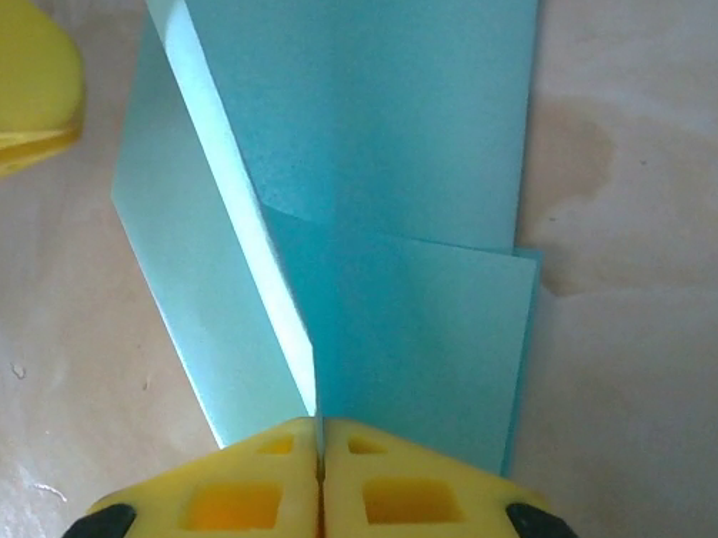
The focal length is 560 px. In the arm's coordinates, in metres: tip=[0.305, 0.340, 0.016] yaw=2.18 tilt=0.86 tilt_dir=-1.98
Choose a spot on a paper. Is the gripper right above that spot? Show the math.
Paper: pixel (363, 100)
Where the gripper would land: (339, 443)
Gap right in the picture ≈ 0.008 m
Gap up in the picture ≈ 0.062 m
Picture right, in the arm's axes = (cos(yaw), sin(yaw)) = (cos(2.18), sin(2.18)) = (-0.572, 0.820)
Picture up, in the arm's axes = (-sin(yaw), cos(yaw)) = (-0.820, -0.572)
Move = gap right × picture right + gap up × picture up = 0.008 × (-0.572, 0.820) + 0.062 × (-0.820, -0.572) = (-0.055, -0.029) m
Goal = tip + move = (0.305, 0.340) + (-0.055, -0.029) = (0.250, 0.311) m
Length of the move = √((-0.055)² + (-0.029)²) = 0.062 m
Lined up (within 0.02 m)? 0.062 ≥ 0.02, so no
